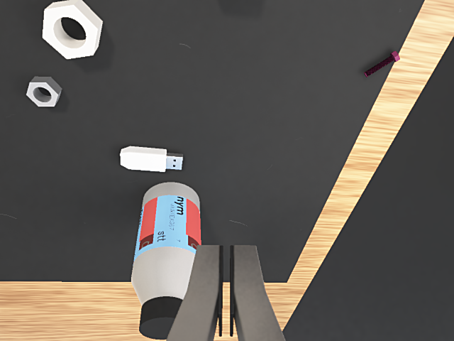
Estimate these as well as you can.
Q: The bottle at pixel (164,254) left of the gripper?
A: Yes.
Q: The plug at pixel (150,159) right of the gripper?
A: No.
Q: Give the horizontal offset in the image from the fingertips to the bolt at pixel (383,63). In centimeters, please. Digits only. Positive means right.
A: 10.0
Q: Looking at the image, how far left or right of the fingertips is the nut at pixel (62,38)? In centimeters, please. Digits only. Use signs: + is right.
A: -9.1
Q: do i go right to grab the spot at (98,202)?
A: No.
